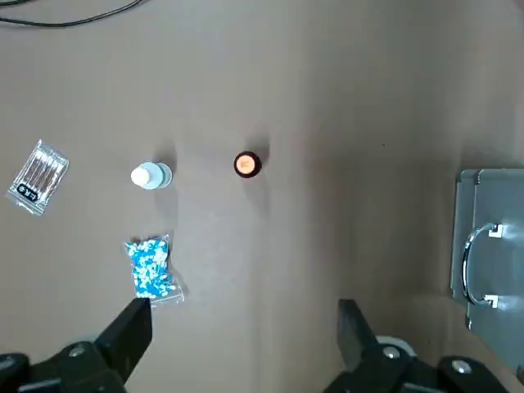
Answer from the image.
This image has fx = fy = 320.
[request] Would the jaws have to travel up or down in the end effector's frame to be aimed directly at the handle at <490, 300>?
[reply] down
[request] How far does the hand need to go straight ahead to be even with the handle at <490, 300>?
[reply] 263 millimetres
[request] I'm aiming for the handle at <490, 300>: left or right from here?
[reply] right
